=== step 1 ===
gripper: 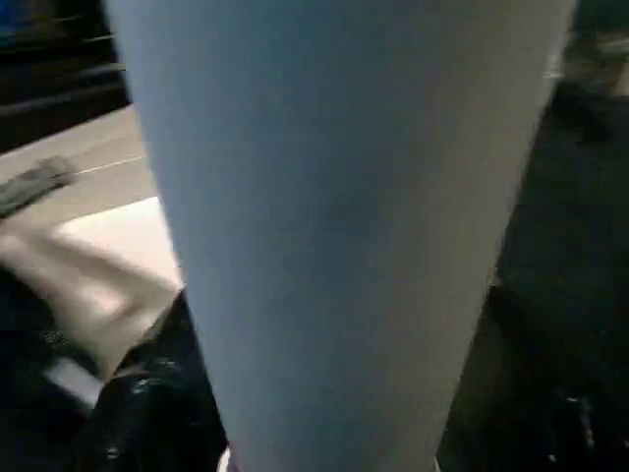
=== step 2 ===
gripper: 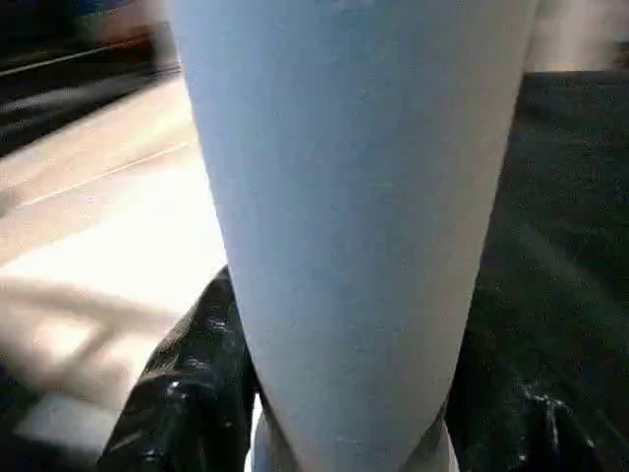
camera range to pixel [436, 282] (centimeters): 5.5
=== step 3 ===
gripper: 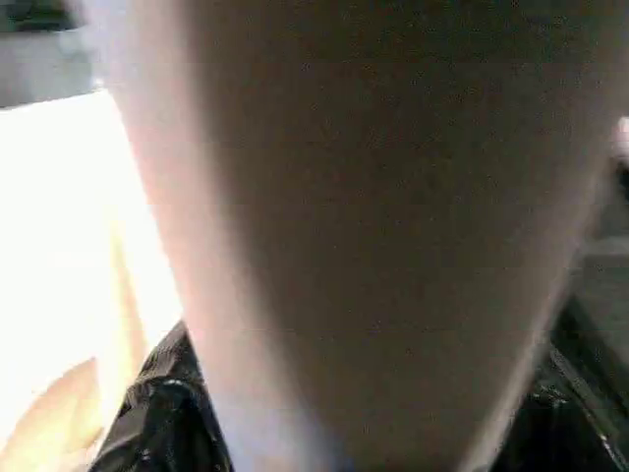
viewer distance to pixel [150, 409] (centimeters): 6.1
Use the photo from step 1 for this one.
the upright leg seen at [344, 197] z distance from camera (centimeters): 4.2
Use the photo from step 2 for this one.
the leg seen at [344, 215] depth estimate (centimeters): 4.8
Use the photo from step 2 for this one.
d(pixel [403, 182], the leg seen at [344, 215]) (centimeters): 0.8
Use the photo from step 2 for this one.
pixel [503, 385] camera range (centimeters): 6.6
